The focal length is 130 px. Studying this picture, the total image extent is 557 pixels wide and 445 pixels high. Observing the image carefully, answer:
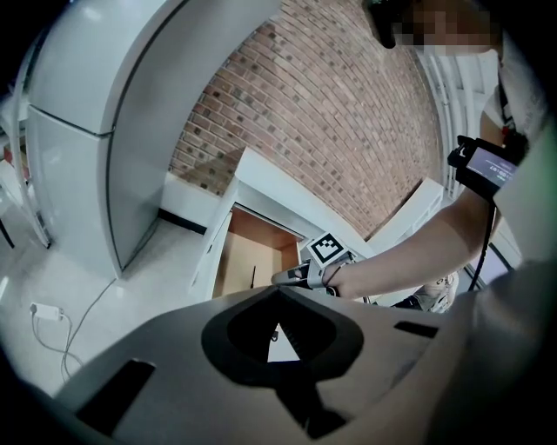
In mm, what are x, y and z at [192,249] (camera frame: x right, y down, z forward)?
(-610, 190, 823)

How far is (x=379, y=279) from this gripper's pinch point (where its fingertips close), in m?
0.184

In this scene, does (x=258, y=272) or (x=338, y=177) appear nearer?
(x=258, y=272)

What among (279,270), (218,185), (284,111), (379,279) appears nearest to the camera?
(379,279)

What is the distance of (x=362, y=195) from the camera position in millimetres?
1150

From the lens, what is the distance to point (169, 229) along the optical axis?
79.2 cm

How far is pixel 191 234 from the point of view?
901 millimetres

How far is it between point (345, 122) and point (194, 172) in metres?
1.075

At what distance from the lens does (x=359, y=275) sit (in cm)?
20.7

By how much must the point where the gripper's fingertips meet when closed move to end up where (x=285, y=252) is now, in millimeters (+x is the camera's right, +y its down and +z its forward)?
(22, 73, 445)

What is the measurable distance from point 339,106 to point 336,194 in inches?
26.91

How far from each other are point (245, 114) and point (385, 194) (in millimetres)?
1540

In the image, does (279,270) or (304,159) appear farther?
(304,159)

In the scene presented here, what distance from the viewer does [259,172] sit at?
38.6 centimetres

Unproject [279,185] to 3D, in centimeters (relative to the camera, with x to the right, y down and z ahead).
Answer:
(0.3, -12.7, 43.0)

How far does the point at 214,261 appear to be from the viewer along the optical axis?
28.2 cm

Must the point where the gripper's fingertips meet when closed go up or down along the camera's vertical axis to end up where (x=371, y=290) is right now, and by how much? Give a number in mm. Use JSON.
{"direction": "down", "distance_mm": 69}

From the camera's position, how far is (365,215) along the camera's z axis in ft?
4.409

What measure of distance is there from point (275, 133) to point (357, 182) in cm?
81.8

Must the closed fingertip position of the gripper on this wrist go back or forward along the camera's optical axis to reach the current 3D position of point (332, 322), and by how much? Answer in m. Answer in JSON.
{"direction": "back", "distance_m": 0.059}

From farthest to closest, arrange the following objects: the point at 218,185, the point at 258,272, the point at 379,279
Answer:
1. the point at 218,185
2. the point at 258,272
3. the point at 379,279

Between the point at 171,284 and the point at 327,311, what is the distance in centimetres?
87.1

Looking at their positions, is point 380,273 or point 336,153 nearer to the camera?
point 380,273

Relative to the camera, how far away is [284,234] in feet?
1.578

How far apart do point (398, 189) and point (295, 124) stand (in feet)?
4.639

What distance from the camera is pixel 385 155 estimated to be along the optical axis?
3.023ft

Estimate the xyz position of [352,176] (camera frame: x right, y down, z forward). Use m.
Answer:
(0.626, -0.398, 1.006)
